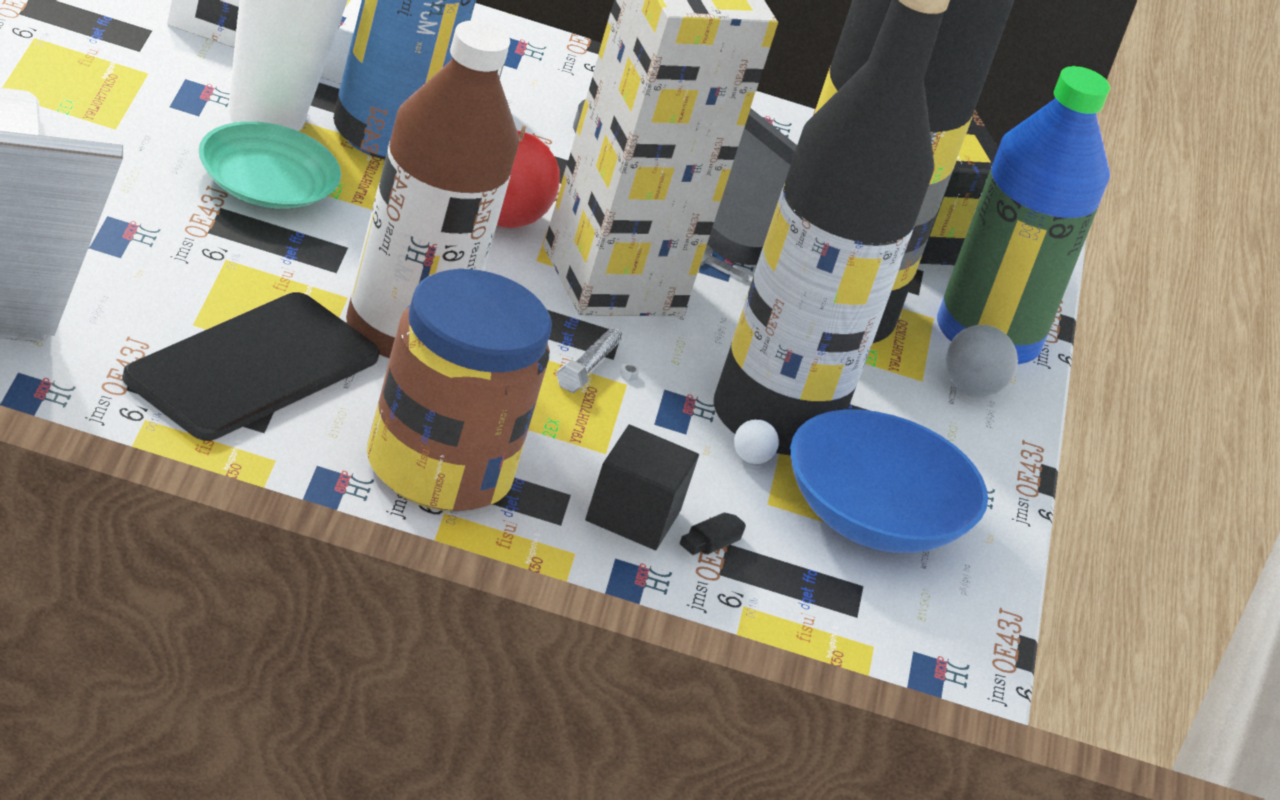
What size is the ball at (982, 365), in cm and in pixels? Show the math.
Physical size ~ 4.2 cm
Edge pixels: (982, 325), (982, 396)
Size in the image = 396 - 325 = 71 px
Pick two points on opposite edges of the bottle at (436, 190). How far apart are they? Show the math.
Physical size ~ 6.8 cm
Edge pixels: (381, 175), (500, 207)
Size in the image = sqrt((500 - 381)**2 + (207 - 175)**2) = 123 px
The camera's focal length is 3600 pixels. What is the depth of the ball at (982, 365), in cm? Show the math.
Depth = focal length * physical size / size in the image = 3600 * 4.2 / 71 = 213.0 cm
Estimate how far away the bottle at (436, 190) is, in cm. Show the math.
Depth = focal length * physical size / size in the image = 3600 * 6.8 / 123 = 199.0 cm
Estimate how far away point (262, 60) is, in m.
2.147
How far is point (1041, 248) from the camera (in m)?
2.137
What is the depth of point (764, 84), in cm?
264.9
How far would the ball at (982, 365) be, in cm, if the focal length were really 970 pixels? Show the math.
Depth = focal length * physical size / size in the image = 970 * 4.2 / 71 = 57.4 cm
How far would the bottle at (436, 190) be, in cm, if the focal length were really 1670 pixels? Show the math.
Depth = focal length * physical size / size in the image = 1670 * 6.8 / 123 = 92.3 cm
